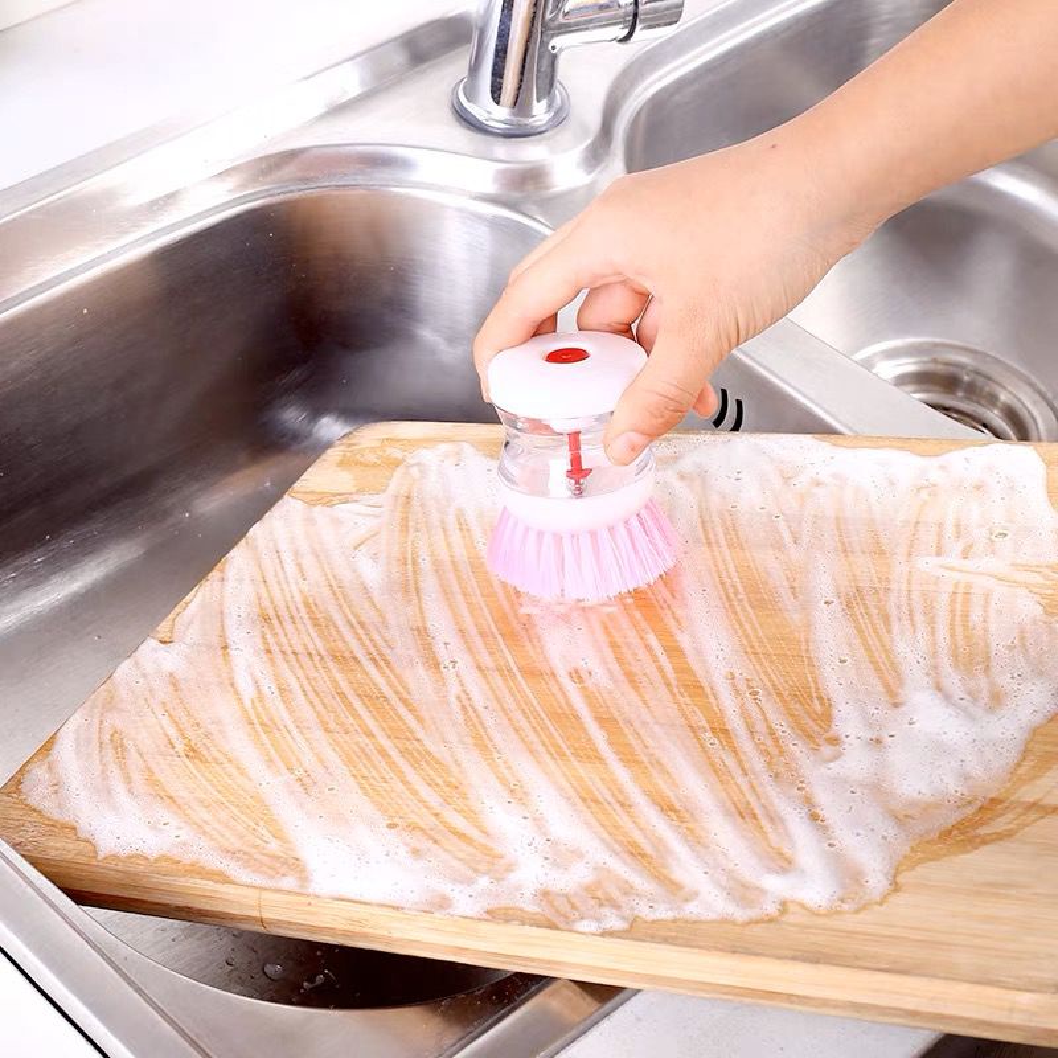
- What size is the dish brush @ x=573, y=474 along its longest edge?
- Based on the photo, the length of the dish brush @ x=573, y=474 is estimated at 94 mm.
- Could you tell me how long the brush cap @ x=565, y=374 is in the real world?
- Judging from the image, the brush cap @ x=565, y=374 is about 54 mm long.
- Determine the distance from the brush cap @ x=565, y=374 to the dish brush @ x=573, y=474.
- A string stretched from the brush cap @ x=565, y=374 to the dish brush @ x=573, y=474 would measure 48 mm.
